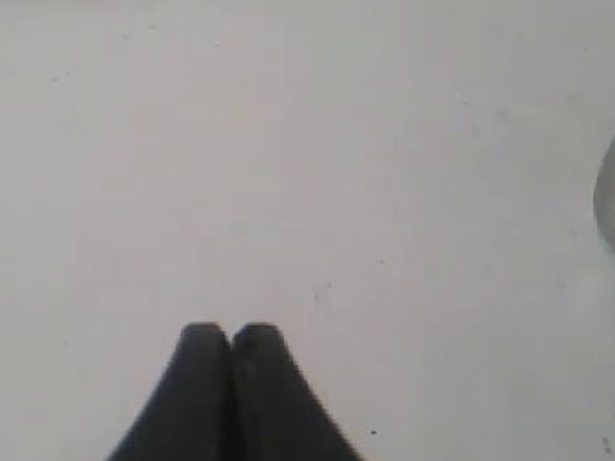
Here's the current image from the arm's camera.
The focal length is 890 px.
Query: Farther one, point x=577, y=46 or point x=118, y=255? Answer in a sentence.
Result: The more distant is point x=577, y=46.
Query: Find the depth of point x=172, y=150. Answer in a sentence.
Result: I'd say 45.3 cm.
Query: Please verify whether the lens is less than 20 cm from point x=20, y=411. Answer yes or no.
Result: No
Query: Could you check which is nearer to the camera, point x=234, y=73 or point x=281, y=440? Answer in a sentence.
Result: Pretty sure it's point x=281, y=440.
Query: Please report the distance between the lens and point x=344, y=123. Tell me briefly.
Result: 49.3 cm from the camera.
